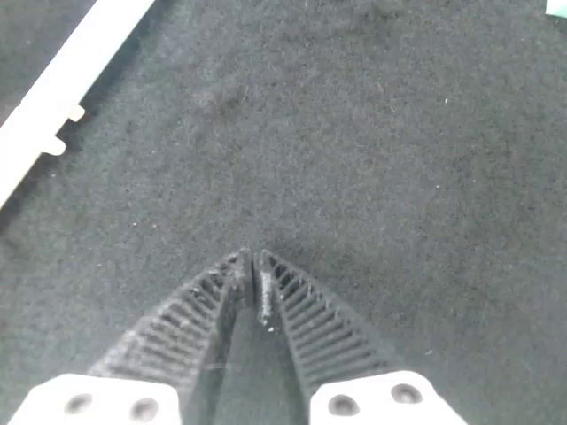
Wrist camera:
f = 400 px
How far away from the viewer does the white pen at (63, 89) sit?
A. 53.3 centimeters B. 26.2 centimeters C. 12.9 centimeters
C

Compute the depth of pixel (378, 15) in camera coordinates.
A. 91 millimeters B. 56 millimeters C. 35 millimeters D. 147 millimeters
D

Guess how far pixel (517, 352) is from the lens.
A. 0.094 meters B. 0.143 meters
B

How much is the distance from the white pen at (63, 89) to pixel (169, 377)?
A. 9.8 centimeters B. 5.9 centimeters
A

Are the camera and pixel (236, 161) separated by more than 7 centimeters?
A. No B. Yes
B

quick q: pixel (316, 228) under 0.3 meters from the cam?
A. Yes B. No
A

